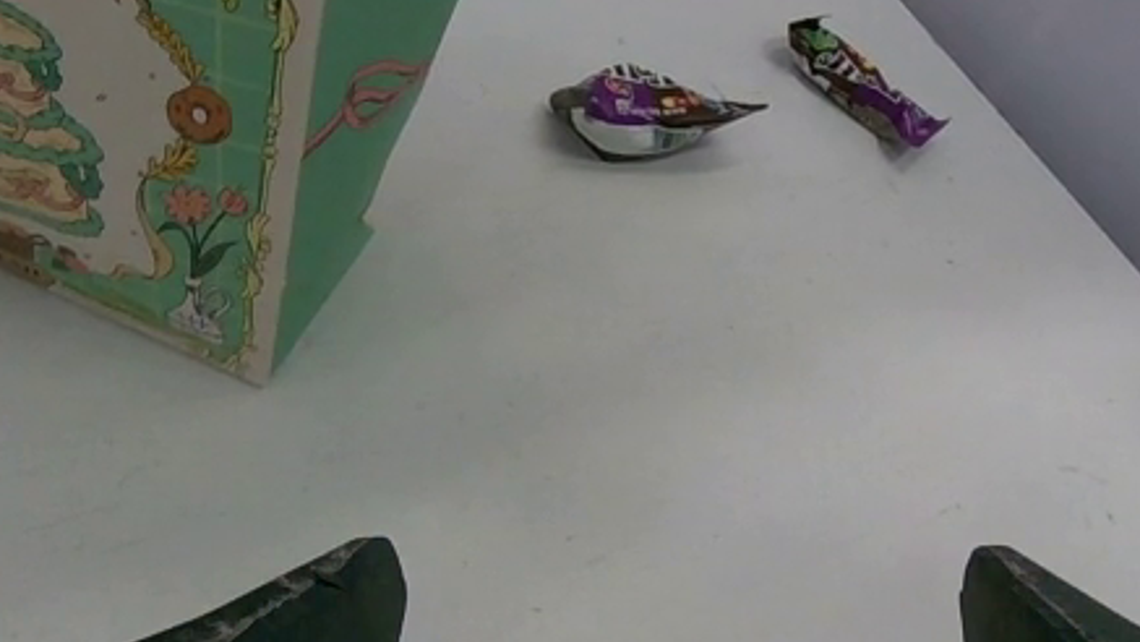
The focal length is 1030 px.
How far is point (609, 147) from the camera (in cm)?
56.4
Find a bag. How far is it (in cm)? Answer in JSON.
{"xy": [173, 22], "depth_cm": 29.8}
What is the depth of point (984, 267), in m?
0.69
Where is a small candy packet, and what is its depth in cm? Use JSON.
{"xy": [828, 61], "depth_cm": 71.4}
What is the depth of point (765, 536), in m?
0.48
